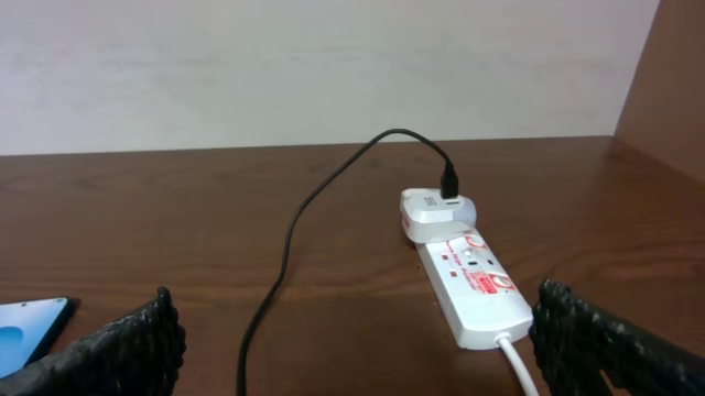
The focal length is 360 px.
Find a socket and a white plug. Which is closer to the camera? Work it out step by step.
Socket: at (473, 282), depth ≈ 30.2 cm
White plug: at (435, 212), depth ≈ 33.5 cm
Compare the depths: 30.2 < 33.5
Closer: socket
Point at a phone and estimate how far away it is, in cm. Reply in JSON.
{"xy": [28, 326], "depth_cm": 28.2}
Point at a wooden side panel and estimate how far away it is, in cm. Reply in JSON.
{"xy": [672, 100], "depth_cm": 53.8}
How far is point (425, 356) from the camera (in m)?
0.270
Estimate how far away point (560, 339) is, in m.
0.079
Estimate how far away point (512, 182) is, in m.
0.507
